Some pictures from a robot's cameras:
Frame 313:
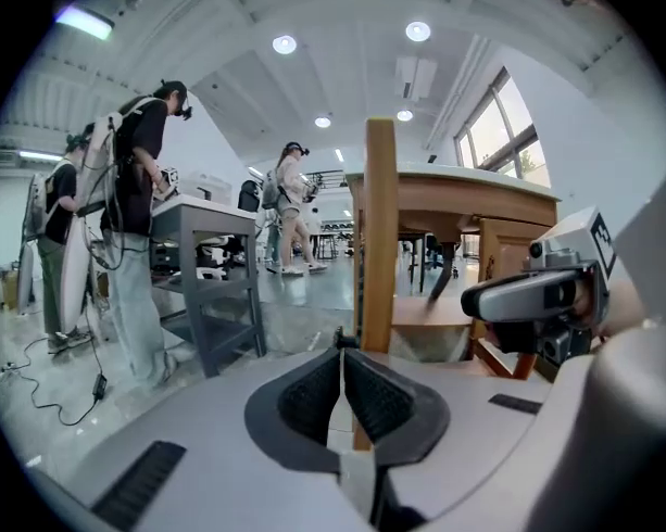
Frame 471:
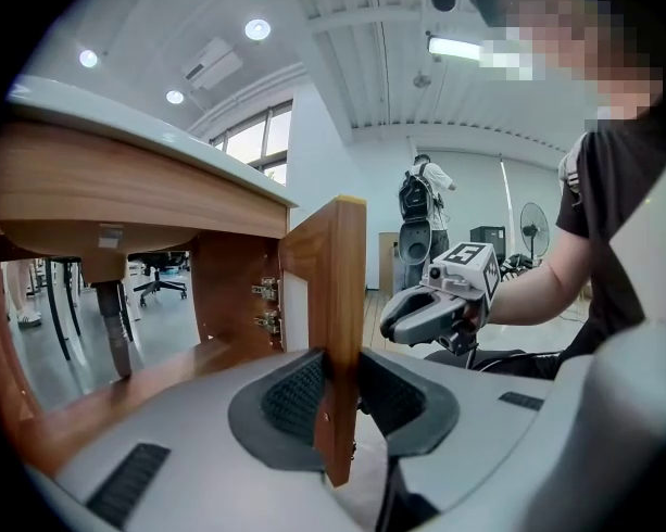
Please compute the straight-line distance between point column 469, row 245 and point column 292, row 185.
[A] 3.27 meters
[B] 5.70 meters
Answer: A
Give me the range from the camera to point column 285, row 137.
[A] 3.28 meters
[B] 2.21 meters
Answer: A
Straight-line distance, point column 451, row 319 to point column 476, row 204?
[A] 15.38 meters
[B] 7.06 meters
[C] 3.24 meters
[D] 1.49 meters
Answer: C
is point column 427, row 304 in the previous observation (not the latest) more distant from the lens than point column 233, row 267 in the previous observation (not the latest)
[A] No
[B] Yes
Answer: A
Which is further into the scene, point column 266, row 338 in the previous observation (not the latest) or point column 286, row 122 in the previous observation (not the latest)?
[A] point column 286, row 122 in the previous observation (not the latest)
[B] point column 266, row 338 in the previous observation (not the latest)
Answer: A
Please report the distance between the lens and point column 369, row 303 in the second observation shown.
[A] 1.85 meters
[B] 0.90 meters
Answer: A
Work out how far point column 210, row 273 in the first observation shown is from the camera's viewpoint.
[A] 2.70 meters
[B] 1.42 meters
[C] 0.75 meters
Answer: B
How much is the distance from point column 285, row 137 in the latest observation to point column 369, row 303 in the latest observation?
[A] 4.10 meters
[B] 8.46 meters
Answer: A
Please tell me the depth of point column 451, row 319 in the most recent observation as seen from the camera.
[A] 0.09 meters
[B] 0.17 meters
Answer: B
